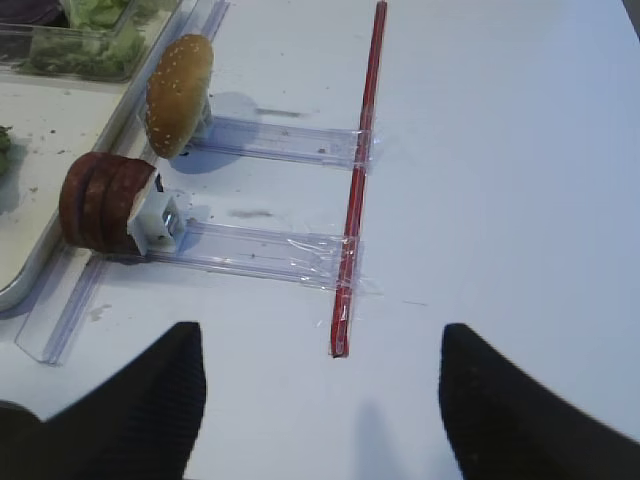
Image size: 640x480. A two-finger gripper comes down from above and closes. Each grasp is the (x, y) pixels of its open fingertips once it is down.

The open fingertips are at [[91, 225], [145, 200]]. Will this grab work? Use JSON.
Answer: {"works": false, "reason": "too_narrow"}

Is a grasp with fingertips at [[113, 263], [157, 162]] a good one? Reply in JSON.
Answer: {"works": true}

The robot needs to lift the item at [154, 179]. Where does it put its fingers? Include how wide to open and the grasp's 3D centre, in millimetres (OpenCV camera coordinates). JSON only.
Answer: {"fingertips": [[46, 241], [185, 186]], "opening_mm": 89, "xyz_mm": [-130, -8, 315]}

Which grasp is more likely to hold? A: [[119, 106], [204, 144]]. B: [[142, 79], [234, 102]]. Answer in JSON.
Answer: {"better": "B", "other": "slips"}

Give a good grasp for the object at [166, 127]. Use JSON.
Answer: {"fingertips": [[138, 87], [228, 106]]}

